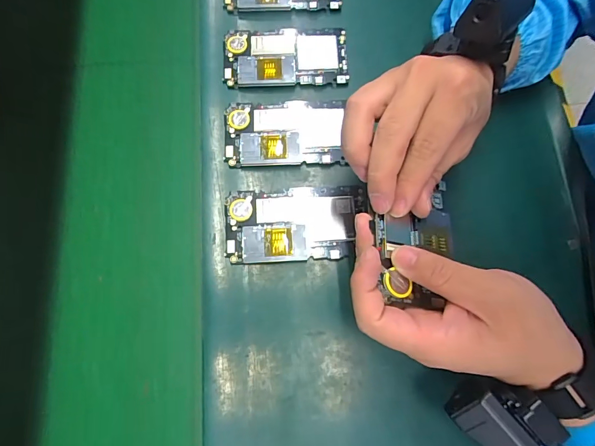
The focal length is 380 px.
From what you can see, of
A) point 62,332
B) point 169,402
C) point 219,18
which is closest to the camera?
point 169,402

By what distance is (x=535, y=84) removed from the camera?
14.27 inches

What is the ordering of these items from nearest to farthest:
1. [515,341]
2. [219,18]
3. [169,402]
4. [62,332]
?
[515,341]
[169,402]
[62,332]
[219,18]

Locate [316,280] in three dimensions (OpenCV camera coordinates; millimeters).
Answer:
(17, 50, 334)

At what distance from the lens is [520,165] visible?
0.367m

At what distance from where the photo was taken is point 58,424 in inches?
12.07

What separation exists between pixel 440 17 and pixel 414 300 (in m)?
0.284

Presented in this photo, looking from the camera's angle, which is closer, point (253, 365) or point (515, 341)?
point (515, 341)

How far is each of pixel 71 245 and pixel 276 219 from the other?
19.6cm

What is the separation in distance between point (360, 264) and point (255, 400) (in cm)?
16.1

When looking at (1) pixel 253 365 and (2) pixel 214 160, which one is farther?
(2) pixel 214 160

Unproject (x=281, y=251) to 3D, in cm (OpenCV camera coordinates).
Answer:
(-1.4, 2.5, 33.3)

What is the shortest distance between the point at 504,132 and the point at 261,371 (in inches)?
12.50

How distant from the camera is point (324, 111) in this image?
37.4cm

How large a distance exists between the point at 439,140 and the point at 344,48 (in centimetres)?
20.5

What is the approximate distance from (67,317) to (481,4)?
0.411 metres

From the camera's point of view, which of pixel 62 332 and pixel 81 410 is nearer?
pixel 81 410

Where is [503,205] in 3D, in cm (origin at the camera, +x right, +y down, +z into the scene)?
(19.4, -1.6, 35.8)

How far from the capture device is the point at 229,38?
0.394 m

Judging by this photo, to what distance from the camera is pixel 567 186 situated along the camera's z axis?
36.1 centimetres

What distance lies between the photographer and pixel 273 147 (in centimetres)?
36.0

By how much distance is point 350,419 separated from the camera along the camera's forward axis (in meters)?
0.307
